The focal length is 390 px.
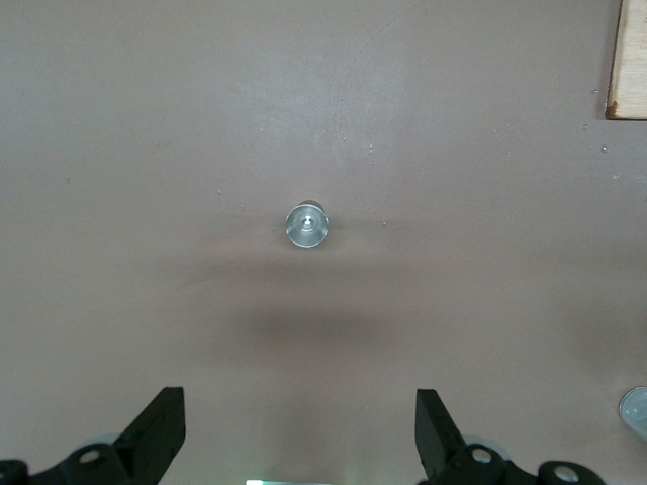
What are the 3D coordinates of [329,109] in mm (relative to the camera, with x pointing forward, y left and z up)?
(524, -3, 184)

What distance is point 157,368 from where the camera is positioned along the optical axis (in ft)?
1.948

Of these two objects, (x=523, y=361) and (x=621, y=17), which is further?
(x=523, y=361)

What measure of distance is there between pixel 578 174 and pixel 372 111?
30.4 cm

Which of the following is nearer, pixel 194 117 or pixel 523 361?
pixel 194 117

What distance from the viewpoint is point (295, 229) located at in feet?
1.447

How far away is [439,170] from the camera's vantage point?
54.2 cm

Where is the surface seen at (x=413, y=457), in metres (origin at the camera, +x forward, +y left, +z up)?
(0.631, -0.141, -0.342)

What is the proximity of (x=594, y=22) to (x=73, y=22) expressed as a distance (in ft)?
2.213

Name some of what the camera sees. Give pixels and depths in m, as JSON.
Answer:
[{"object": "small steel jigger", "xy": [307, 225], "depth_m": 0.439}]

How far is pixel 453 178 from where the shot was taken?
545 millimetres

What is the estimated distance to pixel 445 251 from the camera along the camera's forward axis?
0.565 m

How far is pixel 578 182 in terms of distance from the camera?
548mm

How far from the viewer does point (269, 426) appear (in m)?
0.616

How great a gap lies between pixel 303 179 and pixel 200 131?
153 millimetres

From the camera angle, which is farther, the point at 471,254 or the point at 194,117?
the point at 471,254

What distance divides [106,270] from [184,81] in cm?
28.8

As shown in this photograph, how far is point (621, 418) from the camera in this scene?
62.3cm
